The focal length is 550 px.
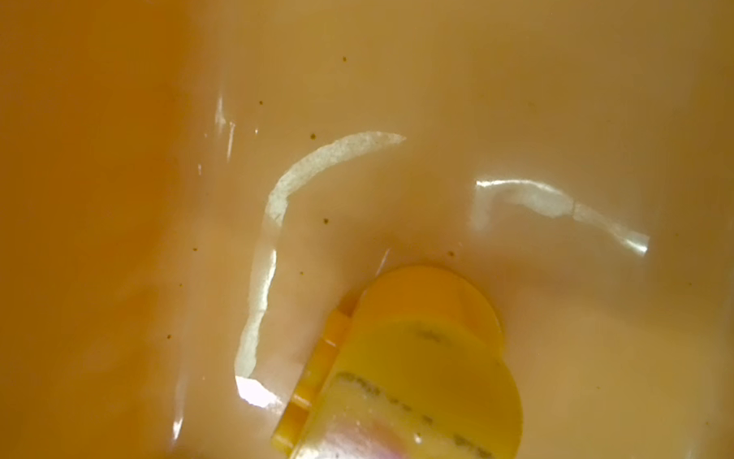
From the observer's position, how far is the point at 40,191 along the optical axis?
0.304 feet

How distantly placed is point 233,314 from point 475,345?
0.223 ft

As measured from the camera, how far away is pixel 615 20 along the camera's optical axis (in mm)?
120

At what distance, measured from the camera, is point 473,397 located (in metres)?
0.106

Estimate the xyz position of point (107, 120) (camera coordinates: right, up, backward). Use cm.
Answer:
(-5.2, 2.1, -10.6)

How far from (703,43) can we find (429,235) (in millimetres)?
70

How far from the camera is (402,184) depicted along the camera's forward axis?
0.433 ft

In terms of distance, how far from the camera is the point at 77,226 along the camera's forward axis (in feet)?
0.343

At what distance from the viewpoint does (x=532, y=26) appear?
122mm

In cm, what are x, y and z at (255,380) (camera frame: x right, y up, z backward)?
(-3.0, -3.8, -14.7)

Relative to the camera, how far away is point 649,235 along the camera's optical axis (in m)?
0.129

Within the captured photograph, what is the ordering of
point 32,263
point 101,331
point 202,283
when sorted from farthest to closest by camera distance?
point 202,283, point 101,331, point 32,263

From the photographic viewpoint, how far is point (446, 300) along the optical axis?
0.383ft

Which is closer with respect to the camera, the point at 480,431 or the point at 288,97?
the point at 480,431

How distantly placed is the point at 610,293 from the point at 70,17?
0.412 feet

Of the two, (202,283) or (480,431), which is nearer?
(480,431)

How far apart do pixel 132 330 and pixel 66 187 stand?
0.154 feet

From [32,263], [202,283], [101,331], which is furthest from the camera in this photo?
[202,283]

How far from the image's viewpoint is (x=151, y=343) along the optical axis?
14.2cm

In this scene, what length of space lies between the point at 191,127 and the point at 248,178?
0.060ft

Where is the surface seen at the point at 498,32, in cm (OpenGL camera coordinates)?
(2.9, 4.2, -12.3)

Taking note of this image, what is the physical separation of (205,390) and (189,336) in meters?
0.015

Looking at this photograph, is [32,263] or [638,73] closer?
[32,263]
